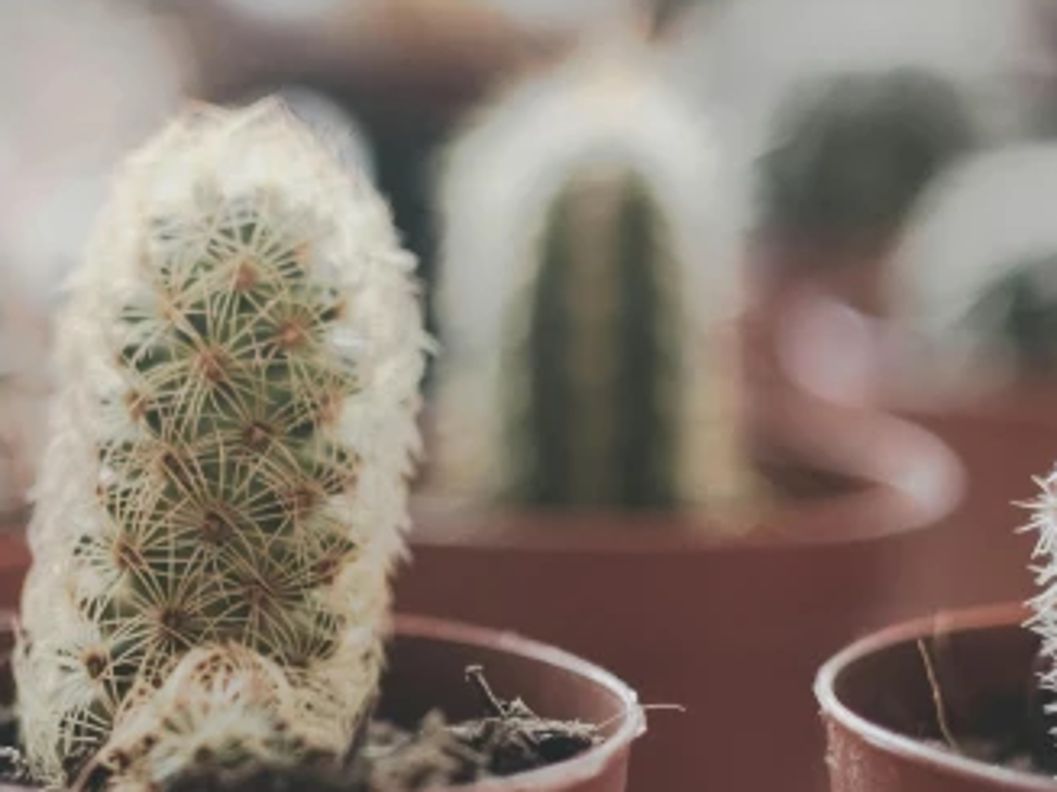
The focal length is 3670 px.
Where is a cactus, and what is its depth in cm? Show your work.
Location: (224, 441)
Endpoints: (95, 764), (289, 111)
Size in the image = √((289 − 95)² + (764 − 111)²) = 681 px
Real size ≈ 4.4 cm
Distance from the camera = focal length × real size ÷ size in the image = 3670 × 4.4 ÷ 681 = 23.7 cm
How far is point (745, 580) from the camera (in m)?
0.289
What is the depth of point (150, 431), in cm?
23.5
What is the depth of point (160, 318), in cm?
23.6
